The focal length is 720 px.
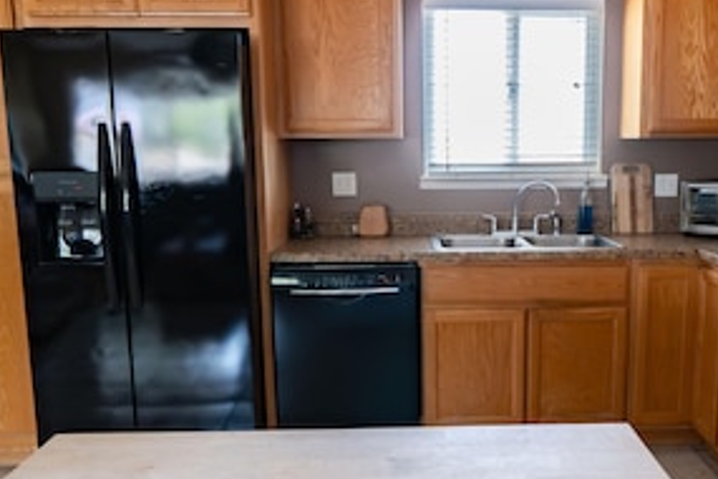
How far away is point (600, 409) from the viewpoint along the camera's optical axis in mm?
3132

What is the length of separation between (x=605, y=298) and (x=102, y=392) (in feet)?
7.07

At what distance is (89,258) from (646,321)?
2.35 meters

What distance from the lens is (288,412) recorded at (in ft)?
10.4

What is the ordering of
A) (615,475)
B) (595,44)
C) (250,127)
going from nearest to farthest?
1. (615,475)
2. (250,127)
3. (595,44)

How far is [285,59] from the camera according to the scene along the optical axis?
11.0 ft

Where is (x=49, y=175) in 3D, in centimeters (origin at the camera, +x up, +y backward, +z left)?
(24, -301, 117)

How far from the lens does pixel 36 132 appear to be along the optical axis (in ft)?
9.85

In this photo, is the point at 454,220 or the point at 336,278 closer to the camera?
the point at 336,278

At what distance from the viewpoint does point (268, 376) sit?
319cm

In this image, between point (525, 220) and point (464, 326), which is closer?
point (464, 326)

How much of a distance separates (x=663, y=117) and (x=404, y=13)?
136 centimetres

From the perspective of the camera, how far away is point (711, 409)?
2903 millimetres

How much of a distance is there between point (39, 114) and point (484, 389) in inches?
83.0

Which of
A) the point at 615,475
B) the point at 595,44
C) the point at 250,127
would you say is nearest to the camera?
the point at 615,475

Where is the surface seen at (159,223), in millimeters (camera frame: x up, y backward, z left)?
(59, -2983, 757)

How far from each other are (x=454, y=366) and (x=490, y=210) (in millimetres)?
949

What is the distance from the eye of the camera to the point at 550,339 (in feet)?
10.2

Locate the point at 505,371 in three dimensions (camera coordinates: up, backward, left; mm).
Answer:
(-589, -3130, -659)

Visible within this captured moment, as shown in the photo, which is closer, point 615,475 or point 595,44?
point 615,475

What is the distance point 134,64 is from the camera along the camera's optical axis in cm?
290

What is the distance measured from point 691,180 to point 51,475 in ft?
10.8

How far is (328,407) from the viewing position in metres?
3.15
